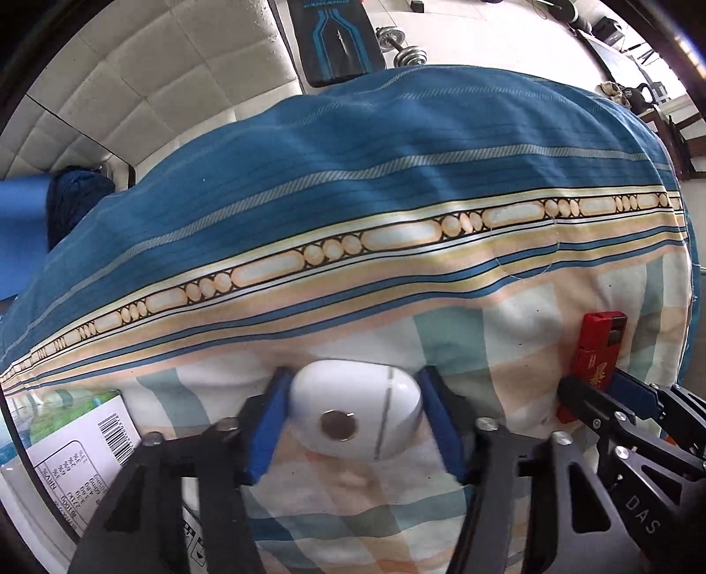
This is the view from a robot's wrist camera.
The camera sees the white oval case near column 354, row 410 at a depth of 9.3 cm.
The photo places the checked bedcloth near column 396, row 177 at a depth of 9.1 cm.
The white oval case near column 354, row 410 lies at a distance from the checked bedcloth near column 396, row 177 of about 8.6 cm.
Along the camera's viewing axis, the point at column 471, row 193 is 9.1 cm out.
